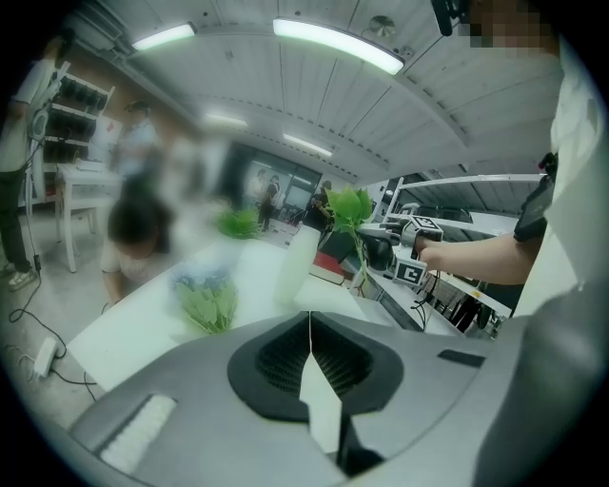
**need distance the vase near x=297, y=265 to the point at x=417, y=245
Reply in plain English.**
A straight line from the vase near x=297, y=265 to the point at x=417, y=245 would be 0.9 ft long.

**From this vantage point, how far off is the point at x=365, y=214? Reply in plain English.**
Along the camera's viewing axis, the point at x=365, y=214 is 1.2 ft out.

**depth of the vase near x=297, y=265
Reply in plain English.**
The vase near x=297, y=265 sits 1.1 ft from the camera.

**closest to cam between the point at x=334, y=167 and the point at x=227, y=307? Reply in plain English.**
Looking at the point at x=334, y=167 and the point at x=227, y=307, what sits nearer the lens is the point at x=227, y=307.

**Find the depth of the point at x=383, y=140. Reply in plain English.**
The estimated depth of the point at x=383, y=140 from the camera is 7.4 ft.

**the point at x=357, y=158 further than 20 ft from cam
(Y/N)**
N

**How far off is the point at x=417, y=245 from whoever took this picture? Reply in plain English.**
The scene depth at the point at x=417, y=245 is 0.8 ft.

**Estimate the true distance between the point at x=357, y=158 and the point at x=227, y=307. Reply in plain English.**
The direct distance between the point at x=357, y=158 and the point at x=227, y=307 works out to 13.6 ft.

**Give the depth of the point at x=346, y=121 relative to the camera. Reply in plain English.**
Along the camera's viewing axis, the point at x=346, y=121 is 7.1 ft out.

